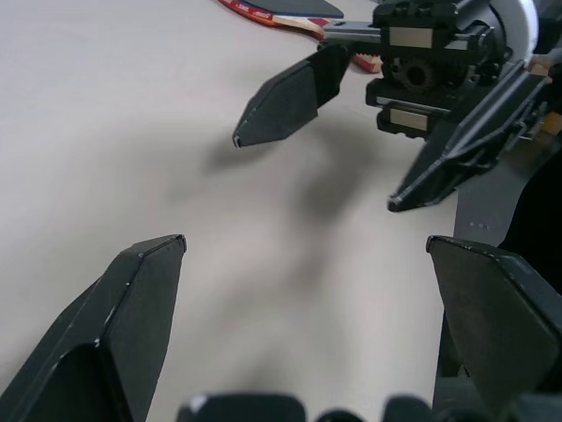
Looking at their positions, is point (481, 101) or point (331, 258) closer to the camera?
point (481, 101)

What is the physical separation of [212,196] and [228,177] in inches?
0.74

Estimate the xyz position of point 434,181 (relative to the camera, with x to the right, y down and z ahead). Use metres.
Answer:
(0.046, -0.009, 0.110)

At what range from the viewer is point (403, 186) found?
0.378ft

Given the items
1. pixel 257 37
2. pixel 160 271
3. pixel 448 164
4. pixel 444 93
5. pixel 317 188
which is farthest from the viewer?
pixel 257 37

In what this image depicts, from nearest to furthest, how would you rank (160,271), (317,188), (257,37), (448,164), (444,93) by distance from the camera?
(160,271) < (448,164) < (444,93) < (317,188) < (257,37)

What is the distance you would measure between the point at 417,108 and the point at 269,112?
65 millimetres

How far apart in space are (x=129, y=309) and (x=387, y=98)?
0.150m

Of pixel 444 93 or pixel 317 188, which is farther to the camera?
pixel 317 188

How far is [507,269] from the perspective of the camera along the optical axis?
73 mm

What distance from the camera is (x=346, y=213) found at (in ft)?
0.686

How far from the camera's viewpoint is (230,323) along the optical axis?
0.466 feet

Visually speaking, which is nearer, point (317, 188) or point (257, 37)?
point (317, 188)

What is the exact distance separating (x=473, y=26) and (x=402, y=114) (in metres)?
0.042

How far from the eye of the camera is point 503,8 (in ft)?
0.484

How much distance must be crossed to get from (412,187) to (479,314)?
4.1 centimetres

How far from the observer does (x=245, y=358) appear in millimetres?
134

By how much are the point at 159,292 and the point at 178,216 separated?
9.2 centimetres

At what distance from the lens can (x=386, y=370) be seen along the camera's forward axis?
0.147 metres

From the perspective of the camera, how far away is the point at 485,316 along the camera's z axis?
77mm

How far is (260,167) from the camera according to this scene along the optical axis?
0.214 metres

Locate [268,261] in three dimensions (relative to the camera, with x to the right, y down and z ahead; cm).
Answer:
(-0.6, 2.3, 17.0)

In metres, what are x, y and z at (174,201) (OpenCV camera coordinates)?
(-0.050, -0.004, 0.175)
